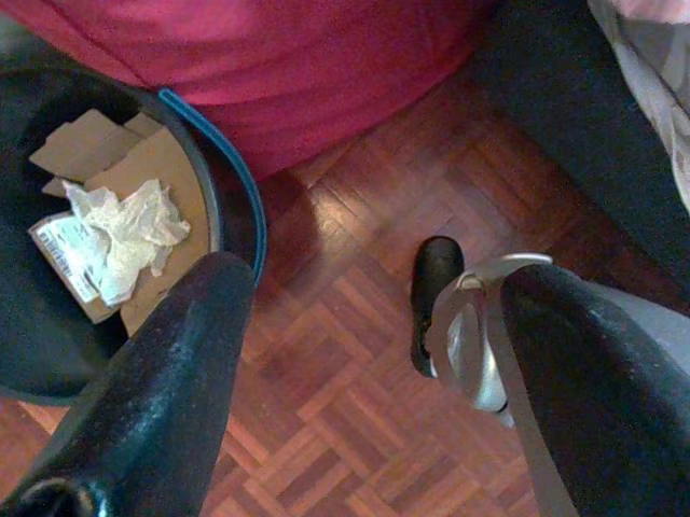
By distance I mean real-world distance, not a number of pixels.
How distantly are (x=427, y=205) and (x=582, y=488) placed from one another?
570 mm

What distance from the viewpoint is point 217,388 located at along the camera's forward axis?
0.239 feet

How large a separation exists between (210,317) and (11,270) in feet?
1.70

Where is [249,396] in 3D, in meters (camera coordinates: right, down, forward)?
(-0.147, 0.213, 0.666)

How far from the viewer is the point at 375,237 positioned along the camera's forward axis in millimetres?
632

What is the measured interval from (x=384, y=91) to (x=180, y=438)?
1.674ft

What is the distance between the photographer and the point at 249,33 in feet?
1.03

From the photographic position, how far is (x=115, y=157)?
0.47 m

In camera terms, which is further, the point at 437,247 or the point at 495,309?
the point at 437,247

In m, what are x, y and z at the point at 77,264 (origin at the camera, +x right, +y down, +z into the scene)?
(-0.301, 0.007, 0.486)

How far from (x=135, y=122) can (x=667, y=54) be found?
0.45m

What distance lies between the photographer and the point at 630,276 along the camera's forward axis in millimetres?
597

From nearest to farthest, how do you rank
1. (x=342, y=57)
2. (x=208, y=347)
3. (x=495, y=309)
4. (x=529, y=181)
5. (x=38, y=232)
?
(x=208, y=347), (x=495, y=309), (x=342, y=57), (x=38, y=232), (x=529, y=181)

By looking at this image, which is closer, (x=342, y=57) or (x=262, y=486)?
(x=342, y=57)

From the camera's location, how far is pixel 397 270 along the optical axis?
2.076 feet

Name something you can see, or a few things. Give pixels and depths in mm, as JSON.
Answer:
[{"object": "dark bin", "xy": [221, 217], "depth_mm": 358}, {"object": "parquet floor", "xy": [346, 323], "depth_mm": 644}]

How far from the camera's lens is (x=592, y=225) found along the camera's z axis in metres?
0.60

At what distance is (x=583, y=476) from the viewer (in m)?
0.07
